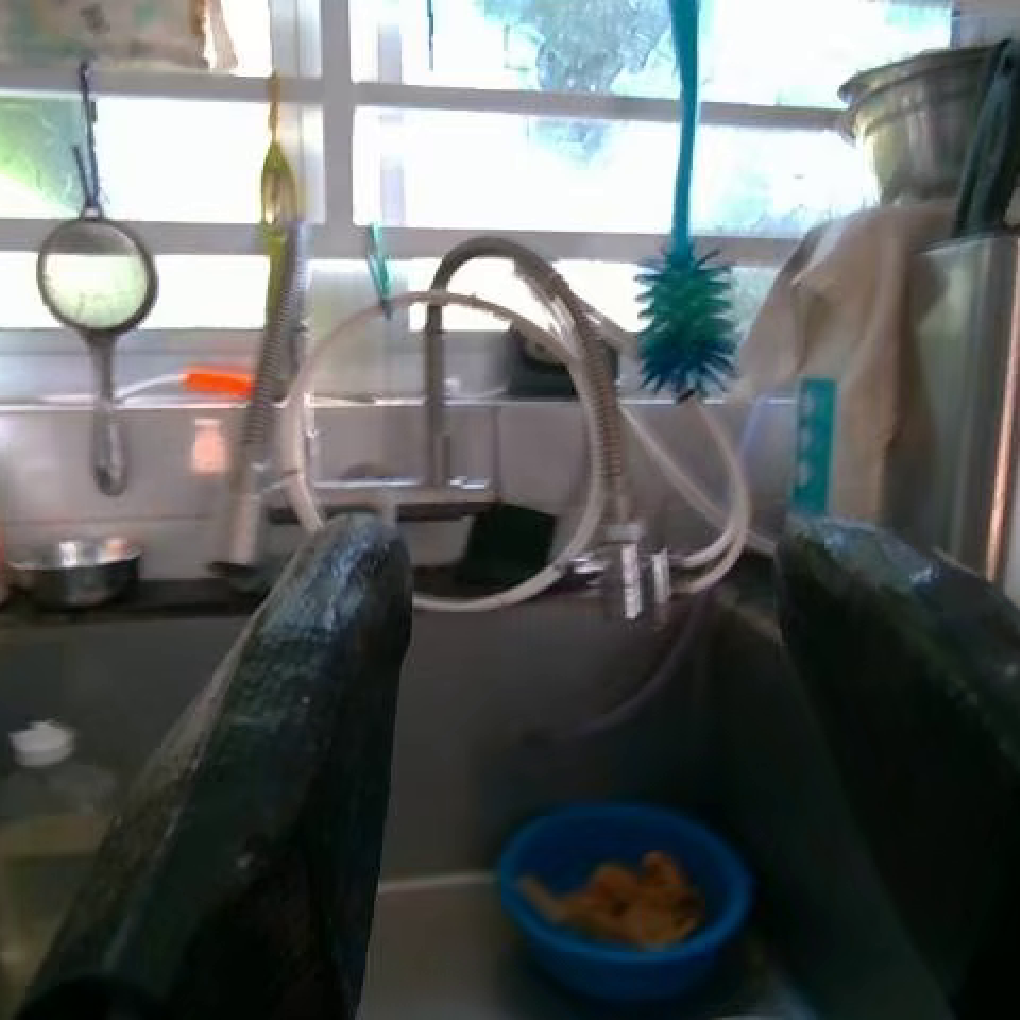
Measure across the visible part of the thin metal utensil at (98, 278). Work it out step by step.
Actual size ~ 8.0 cm
Opposite edges: (40, 296), (154, 262)
Size in pixels = sqrt((154 - 40)**2 + (296 - 262)**2) = 119 px
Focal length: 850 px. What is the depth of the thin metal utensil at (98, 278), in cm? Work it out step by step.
Depth = focal length * actual size / size in pixels = 850 * 8.0 / 119 = 57.1 cm
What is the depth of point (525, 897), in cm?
54.4
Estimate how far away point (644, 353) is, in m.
0.479
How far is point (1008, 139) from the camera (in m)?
0.468
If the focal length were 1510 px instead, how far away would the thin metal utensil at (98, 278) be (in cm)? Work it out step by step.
Depth = focal length * actual size / size in pixels = 1510 * 8.0 / 119 = 101.5 cm
